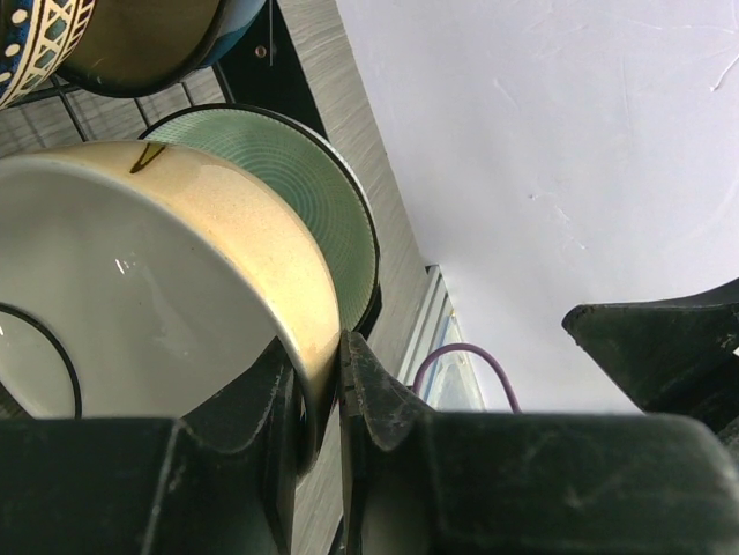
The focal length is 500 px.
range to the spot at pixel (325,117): 42.7cm.
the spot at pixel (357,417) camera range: 8.0cm.
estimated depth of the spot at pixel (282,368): 10.5cm.
